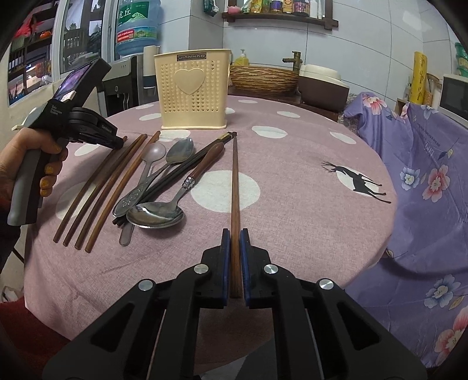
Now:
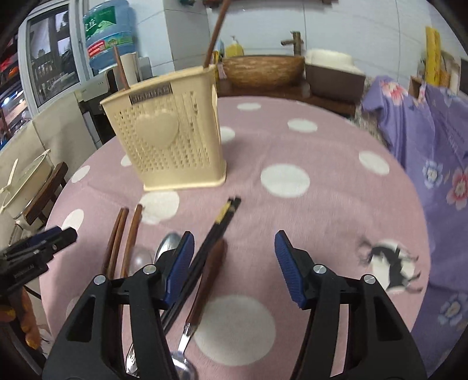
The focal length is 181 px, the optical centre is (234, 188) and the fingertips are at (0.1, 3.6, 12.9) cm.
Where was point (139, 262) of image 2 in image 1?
[156, 150]
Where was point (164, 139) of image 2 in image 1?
[191, 88]
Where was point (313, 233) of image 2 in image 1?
[288, 152]
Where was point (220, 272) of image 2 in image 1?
[218, 159]
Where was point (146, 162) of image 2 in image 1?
[171, 104]
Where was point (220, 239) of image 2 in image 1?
[220, 144]
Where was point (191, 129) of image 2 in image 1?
[211, 84]
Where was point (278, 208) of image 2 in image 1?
[263, 140]
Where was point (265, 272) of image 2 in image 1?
[252, 162]
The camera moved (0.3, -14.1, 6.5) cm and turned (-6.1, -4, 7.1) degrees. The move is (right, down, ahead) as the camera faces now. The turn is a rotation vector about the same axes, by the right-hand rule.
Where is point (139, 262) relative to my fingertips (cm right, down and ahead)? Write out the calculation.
Match in image 1: (156, 150)
Lens distortion: too large to triangulate
Depth by eye ≈ 16.1 cm
Right of the camera ≈ -10.1 cm
Down from the camera ≈ 7.8 cm
Offset = (right, down, depth) − fingertips = (-10.1, 7.8, 16.1) − (0.1, 3.6, 12.9) = (-10.2, 4.2, 3.2) cm
Would closing now pinch that exact spot? no
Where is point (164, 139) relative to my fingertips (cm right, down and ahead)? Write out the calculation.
Match in image 1: (191, 88)
Lens distortion: too large to triangulate
Depth by eye ≈ 19.8 cm
Right of the camera ≈ -8.4 cm
Down from the camera ≈ -5.8 cm
Offset = (right, down, depth) − fingertips = (-8.4, -5.8, 19.8) − (0.1, 3.6, 12.9) = (-8.5, -9.4, 6.9) cm
Would closing now pinch that exact spot? no
